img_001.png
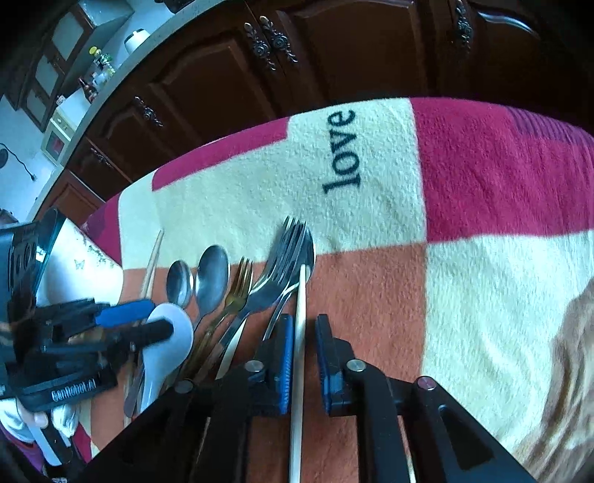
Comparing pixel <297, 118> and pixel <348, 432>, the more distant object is pixel <297, 118>.
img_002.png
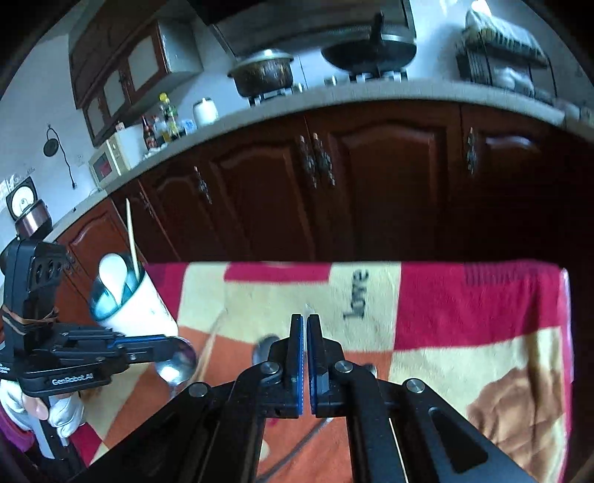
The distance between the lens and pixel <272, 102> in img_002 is 47.4 centimeters.
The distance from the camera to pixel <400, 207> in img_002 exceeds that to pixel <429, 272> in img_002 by 35.3 centimeters.
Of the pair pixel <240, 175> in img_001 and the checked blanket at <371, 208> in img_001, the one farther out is pixel <240, 175> in img_001.
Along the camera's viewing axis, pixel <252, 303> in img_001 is 14.5 centimeters out.
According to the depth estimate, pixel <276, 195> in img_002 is 68.2 centimeters from the camera.
